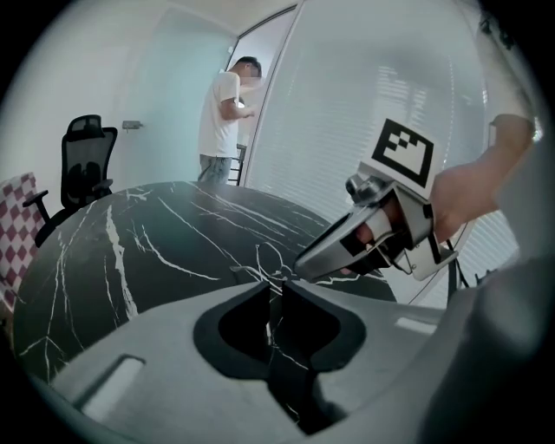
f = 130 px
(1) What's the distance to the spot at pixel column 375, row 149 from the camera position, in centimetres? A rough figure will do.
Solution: 9 cm
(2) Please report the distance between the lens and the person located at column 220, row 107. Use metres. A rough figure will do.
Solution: 0.67 m
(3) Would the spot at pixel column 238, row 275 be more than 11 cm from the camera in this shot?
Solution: yes
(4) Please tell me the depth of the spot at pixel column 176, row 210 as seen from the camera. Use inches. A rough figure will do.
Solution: 11 in
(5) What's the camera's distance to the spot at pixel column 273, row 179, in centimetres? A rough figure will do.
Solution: 73 cm
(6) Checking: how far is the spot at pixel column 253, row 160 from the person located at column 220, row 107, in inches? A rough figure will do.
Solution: 17 in
